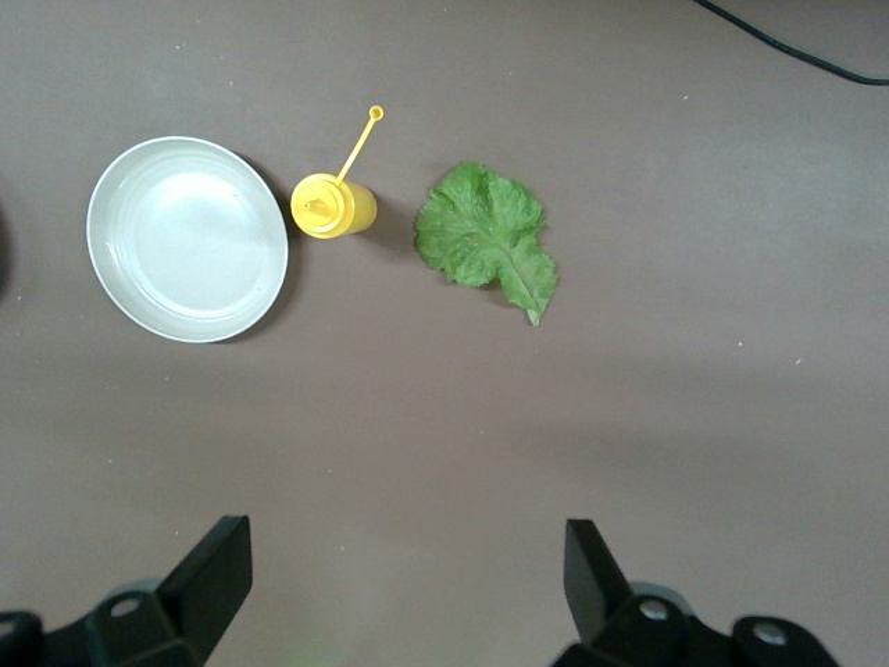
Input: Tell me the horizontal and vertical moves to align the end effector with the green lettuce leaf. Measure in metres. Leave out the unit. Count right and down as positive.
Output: (0.045, -0.127)
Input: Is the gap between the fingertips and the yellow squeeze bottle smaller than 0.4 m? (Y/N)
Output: Y.
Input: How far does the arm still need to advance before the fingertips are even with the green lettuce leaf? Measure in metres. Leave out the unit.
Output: 0.370
